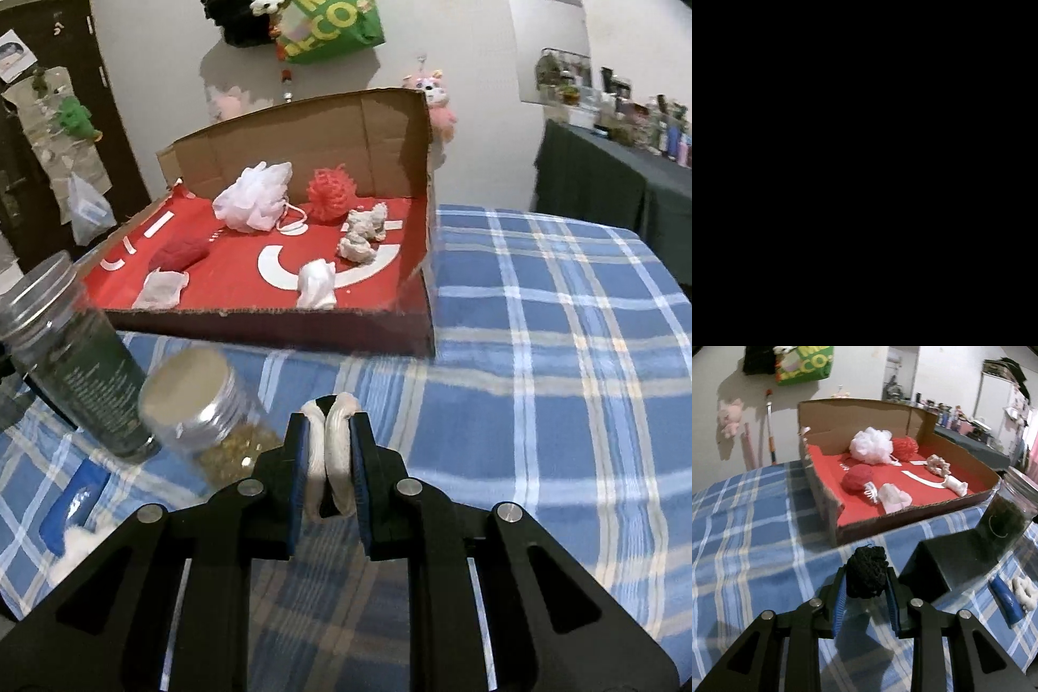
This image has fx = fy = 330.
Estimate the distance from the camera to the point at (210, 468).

0.114 m

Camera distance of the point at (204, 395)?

0.102 m

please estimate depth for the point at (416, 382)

0.184 m

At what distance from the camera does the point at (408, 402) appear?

0.176 m

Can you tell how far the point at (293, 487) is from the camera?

0.080 m

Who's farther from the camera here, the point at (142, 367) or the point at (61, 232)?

the point at (61, 232)

